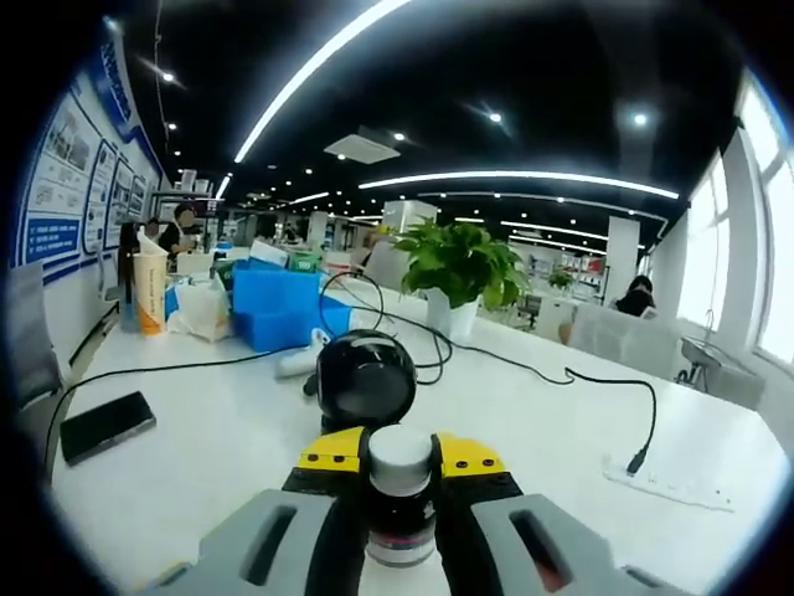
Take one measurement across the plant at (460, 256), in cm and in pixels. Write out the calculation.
Real size ≈ 20.7 cm
Edge pixels: (455, 307), (465, 223)
Size in pixels = √((465 − 455)² + (307 − 223)²) = 85 px
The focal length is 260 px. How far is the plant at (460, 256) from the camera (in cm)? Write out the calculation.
Depth = focal length × real size ÷ size in pixels = 260 × 20.7 ÷ 85 = 63.3 cm
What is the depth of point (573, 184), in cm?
339.1
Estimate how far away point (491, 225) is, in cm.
480.4
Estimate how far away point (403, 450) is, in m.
0.092
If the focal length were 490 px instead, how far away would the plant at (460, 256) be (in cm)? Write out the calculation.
Depth = focal length × real size ÷ size in pixels = 490 × 20.7 ÷ 85 = 119.3 cm
